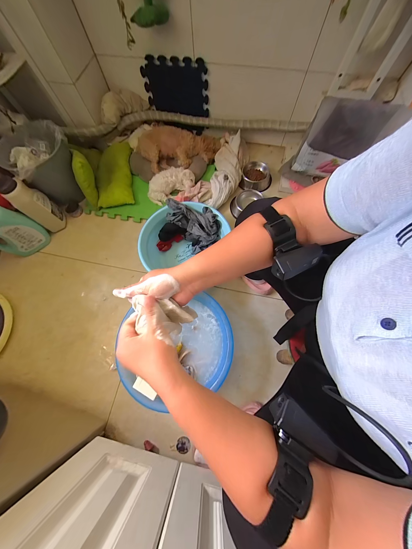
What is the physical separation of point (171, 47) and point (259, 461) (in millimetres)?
1243

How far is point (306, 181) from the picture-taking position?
912 millimetres

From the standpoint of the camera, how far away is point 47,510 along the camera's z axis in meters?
0.322

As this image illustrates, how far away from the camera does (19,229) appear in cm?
76.4

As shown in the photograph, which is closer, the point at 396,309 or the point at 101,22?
the point at 396,309

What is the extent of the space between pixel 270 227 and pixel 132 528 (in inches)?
21.30

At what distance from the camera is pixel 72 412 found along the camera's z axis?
63.9 centimetres

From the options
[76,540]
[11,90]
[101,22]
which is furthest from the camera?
[11,90]

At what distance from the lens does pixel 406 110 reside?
606mm

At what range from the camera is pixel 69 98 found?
32.68 inches

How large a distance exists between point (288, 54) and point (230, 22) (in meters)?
0.324

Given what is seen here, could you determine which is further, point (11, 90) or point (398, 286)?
point (11, 90)

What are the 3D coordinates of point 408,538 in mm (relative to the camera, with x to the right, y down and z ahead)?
(144, 187, 135)

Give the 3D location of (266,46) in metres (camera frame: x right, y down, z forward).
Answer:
(0.221, -0.832, 0.692)

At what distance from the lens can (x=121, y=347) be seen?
24.0 cm

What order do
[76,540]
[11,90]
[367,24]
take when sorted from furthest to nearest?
[11,90] > [367,24] > [76,540]

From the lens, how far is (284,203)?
0.943 ft

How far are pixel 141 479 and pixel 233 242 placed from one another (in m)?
0.560

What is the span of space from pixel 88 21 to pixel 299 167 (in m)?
1.037

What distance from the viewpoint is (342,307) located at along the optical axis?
0.240 meters

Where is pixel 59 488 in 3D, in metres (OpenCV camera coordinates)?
(-0.281, 0.411, 0.365)

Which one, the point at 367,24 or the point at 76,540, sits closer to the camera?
the point at 76,540

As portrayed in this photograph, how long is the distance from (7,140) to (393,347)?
4.153 ft
